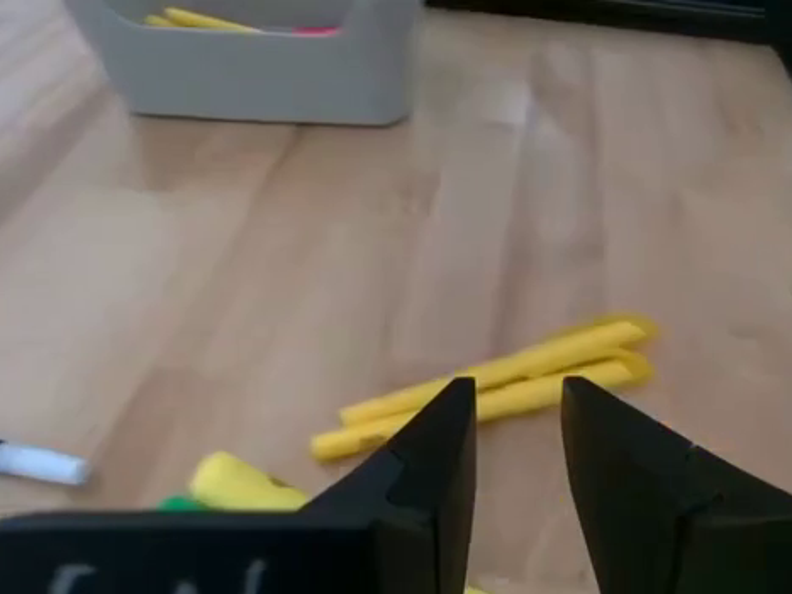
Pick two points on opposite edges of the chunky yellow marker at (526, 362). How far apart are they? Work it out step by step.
Physical size: about 13.7 cm
Endpoints: (344, 423), (650, 321)
Size in pixels = sqrt((650 - 344)^2 + (423 - 321)^2) = 323 px
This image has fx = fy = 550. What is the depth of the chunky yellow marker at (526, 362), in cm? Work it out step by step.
Distance = focal length * physical size / size in pixels = 550 * 13.7 / 323 = 23.3 cm
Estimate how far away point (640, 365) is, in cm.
22.6
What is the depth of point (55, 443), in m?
0.20
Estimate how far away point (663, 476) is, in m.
0.07
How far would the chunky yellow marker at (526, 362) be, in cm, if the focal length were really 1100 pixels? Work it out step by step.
Distance = focal length * physical size / size in pixels = 1100 * 13.7 / 323 = 46.7 cm
